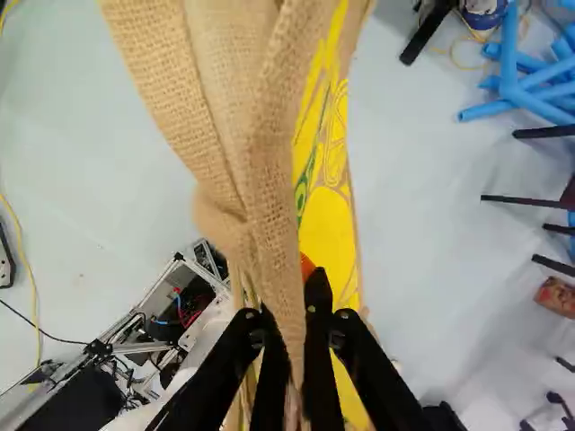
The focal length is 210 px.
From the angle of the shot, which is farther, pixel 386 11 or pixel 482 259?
pixel 482 259

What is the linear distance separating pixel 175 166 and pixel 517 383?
8.521ft

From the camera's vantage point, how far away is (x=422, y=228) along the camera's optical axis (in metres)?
1.18

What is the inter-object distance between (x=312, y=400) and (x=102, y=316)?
174.0 centimetres

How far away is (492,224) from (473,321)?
2.028ft

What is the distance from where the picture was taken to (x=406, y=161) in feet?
3.62

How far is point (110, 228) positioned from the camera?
45.79 inches

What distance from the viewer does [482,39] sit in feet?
3.18

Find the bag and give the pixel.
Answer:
(270,171)

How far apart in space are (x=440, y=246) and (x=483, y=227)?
25.2 cm

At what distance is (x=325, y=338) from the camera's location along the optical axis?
0.11 metres

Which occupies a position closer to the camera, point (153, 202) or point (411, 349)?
point (153, 202)

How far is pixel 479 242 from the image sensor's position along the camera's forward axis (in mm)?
1192

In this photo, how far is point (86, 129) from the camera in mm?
1069

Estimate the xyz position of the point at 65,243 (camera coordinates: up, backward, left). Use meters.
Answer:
(-0.112, -1.179, 1.306)

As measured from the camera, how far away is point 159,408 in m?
0.39

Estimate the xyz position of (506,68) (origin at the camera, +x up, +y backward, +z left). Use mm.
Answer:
(696, -916, -943)

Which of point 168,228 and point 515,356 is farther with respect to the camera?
point 515,356
